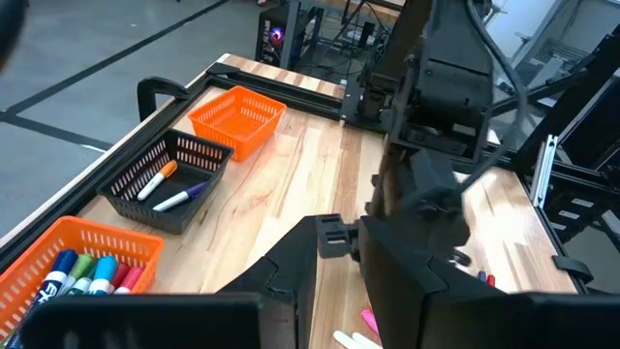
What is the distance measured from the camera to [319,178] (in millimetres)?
549

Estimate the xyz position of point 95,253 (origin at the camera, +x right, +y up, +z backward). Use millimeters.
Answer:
(-240, -84, -344)

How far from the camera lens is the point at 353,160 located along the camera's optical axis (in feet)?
2.007

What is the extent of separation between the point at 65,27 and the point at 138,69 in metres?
0.920

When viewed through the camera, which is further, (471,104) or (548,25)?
(548,25)

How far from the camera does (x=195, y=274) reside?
0.372 m

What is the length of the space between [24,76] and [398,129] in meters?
2.674

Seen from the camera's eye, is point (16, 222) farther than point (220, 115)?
Yes

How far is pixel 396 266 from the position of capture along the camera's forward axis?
72 millimetres

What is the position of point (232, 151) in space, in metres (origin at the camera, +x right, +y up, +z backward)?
(-0.118, 0.038, -0.469)

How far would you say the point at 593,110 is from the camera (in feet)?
7.925

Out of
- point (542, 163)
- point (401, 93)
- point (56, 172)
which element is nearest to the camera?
point (401, 93)

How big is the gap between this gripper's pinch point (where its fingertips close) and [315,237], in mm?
22

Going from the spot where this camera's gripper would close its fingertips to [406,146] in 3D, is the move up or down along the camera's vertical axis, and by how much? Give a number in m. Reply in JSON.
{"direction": "up", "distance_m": 0.045}

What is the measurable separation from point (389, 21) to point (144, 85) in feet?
4.988

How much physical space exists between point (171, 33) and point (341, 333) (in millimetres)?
3337

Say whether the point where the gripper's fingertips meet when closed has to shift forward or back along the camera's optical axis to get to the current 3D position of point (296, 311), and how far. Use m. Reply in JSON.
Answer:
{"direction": "back", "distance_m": 0.051}

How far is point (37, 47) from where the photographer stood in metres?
2.299

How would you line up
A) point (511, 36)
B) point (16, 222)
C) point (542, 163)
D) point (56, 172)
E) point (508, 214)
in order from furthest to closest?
point (511, 36), point (56, 172), point (16, 222), point (542, 163), point (508, 214)

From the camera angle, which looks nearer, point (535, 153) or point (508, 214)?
point (508, 214)

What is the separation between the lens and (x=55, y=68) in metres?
2.146

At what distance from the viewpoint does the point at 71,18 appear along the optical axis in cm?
276.9

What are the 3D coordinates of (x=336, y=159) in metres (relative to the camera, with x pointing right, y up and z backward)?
(0.047, 0.034, -0.600)

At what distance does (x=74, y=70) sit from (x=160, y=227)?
2.459 meters

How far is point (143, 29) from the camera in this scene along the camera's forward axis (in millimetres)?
2920

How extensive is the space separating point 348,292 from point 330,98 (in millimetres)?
486

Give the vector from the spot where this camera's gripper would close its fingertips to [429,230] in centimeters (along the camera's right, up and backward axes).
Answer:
(7.9, -2.1, -12.9)
